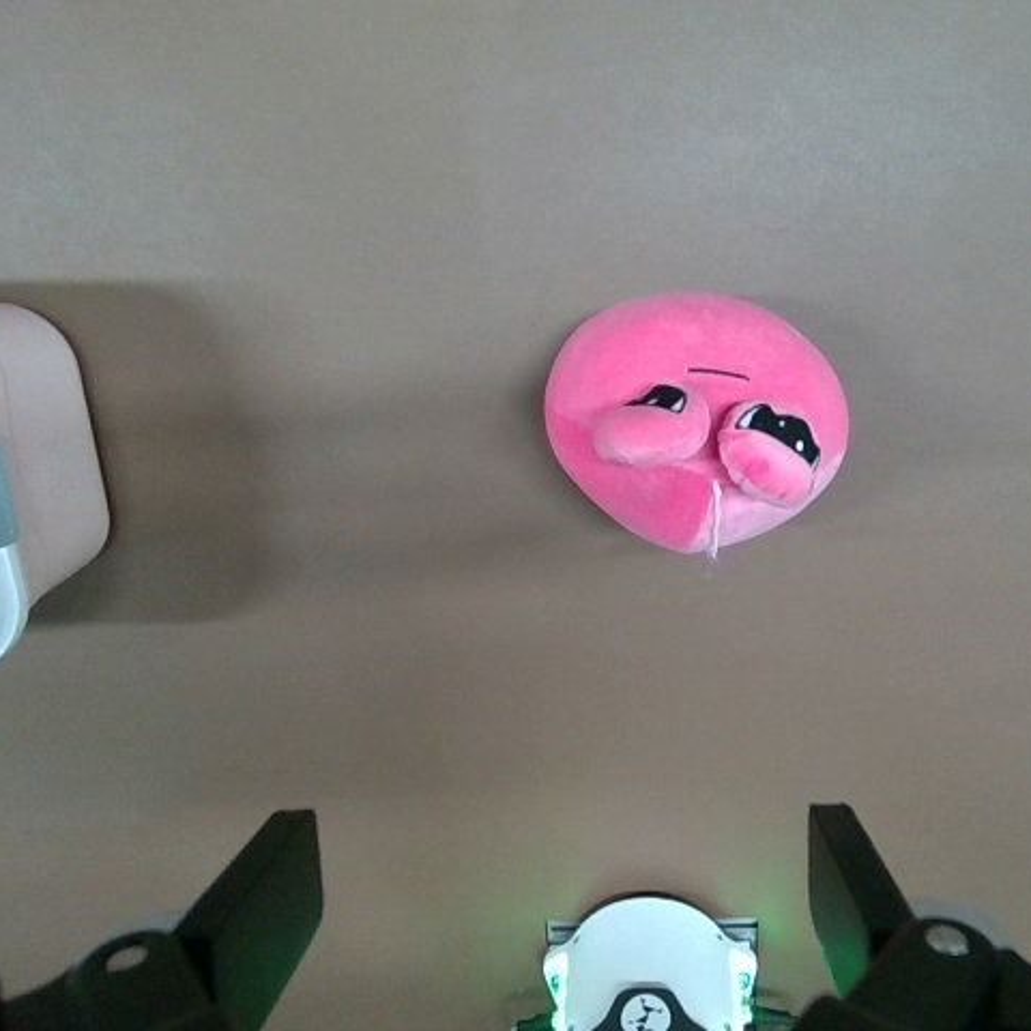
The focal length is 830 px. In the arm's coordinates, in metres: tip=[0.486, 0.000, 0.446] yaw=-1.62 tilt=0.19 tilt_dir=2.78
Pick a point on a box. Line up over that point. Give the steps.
Box: pixel (1, 505)
Going straight down, the gripper lands at: (634, 419)
Offset right in the picture ≈ -0.345 m
Offset up in the picture ≈ -0.017 m
Picture right, in the arm's axes = (cos(yaw), sin(yaw)) = (cos(-1.62), sin(-1.62)) = (-0.049, -0.999)
Picture up, in the arm's axes = (-sin(yaw), cos(yaw)) = (0.999, -0.049)
Move = offset right × picture right + offset up × picture up = -0.345 × (-0.049, -0.999) + (-0.017) × (0.999, -0.049) = (0.000, 0.345) m
New position = tip + move = (0.486, 0.000) + (0.000, 0.345) = (0.486, 0.345) m
Length of the move = √(0.000² + 0.345²) = 0.345 m
Lined up before the move (within 0.02 m)? 0.345 ≥ 0.02, so no
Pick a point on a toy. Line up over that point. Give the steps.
Toy: pixel (696, 422)
Going straight down, the gripper lands at: (634, 419)
Offset right in the picture ≈ 0.037 m
Offset up in the picture ≈ 0.030 m
Picture right, in the arm's axes = (cos(yaw), sin(yaw)) = (cos(-1.62), sin(-1.62)) = (-0.049, -0.999)
Picture up, in the arm's axes = (-sin(yaw), cos(yaw)) = (0.999, -0.049)
Move = offset right × picture right + offset up × picture up = 0.037 × (-0.049, -0.999) + 0.030 × (0.999, -0.049) = (0.028, -0.038) m
New position = tip + move = (0.486, 0.000) + (0.028, -0.038) = (0.514, -0.038) m
Length of the move = √(0.028² + (-0.038)²) = 0.047 m
Lined up before the move (within 0.02 m)? 0.047 ≥ 0.02, so no
